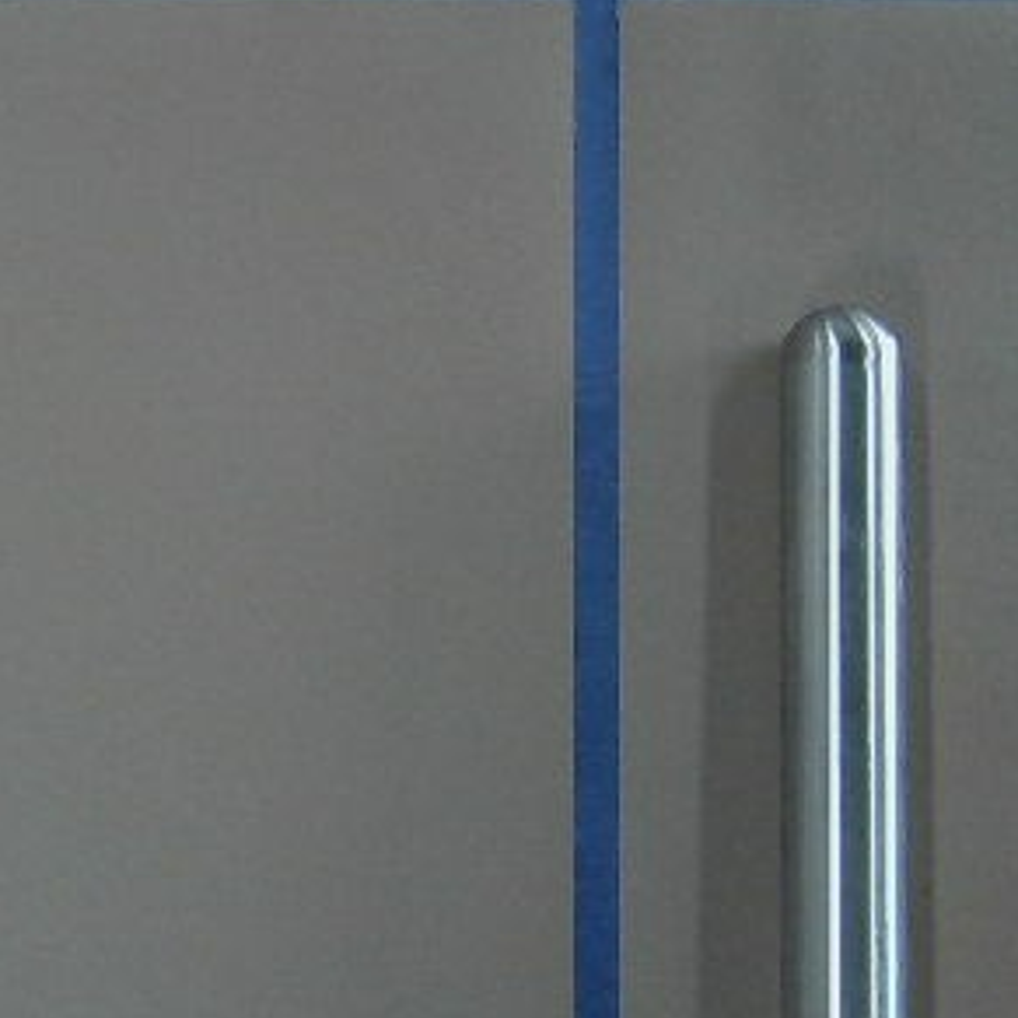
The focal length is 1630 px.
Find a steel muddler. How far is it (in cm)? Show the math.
Pixel: (844, 739)
Endpoints: (785, 760), (911, 760)
Size in the image = 911 - 785 = 126 px
Physical size ≈ 2.6 cm
Depth = focal length × physical size / size in the image = 1630 × 2.6 / 126 = 33.6 cm
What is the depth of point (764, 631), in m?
0.35
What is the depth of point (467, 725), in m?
0.35
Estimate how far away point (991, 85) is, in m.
0.36
